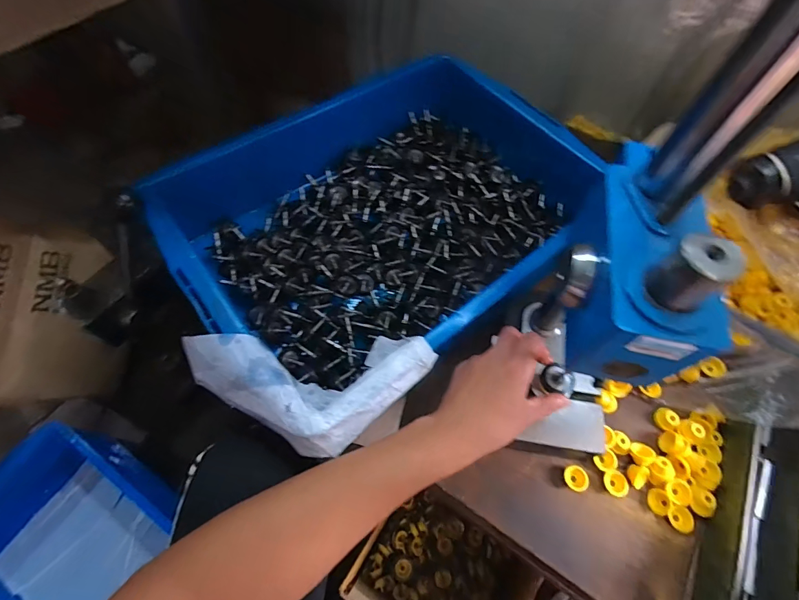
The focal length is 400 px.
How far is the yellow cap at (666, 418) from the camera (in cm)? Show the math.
Edges: (652, 418), (680, 418)
True span ≈ 3.3 cm
Apparent span = 680 − 652 = 28 px
Distance = focal length × true span / apparent span = 400 × 3.3 / 28 = 47.1 cm
